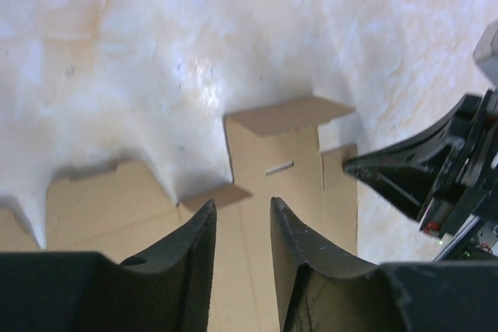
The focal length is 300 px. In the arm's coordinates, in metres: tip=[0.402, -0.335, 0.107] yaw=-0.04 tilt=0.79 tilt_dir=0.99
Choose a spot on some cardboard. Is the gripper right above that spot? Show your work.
Cardboard: at (112, 212)
Where the gripper would land: (190, 168)
Gap right in the image: about -0.057 m
Gap up in the image: about -0.026 m
Image right, in the arm's axes = (cos(yaw), sin(yaw)) = (cos(-0.04), sin(-0.04)) = (0.999, -0.040)
Image up, in the arm's axes = (-sin(yaw), cos(yaw)) = (0.040, 0.999)
Move = gap right * image right + gap up * image up = -0.057 * (0.999, -0.040) + (-0.026) * (0.040, 0.999) = (-0.058, -0.024) m
Goal = tip + move = (0.402, -0.335) + (-0.058, -0.024) = (0.344, -0.359) m
Distance to move = sqrt((-0.058)^2 + (-0.024)^2) = 0.063 m
Lined up (within 0.02 m)? 0.063 >= 0.02, so no
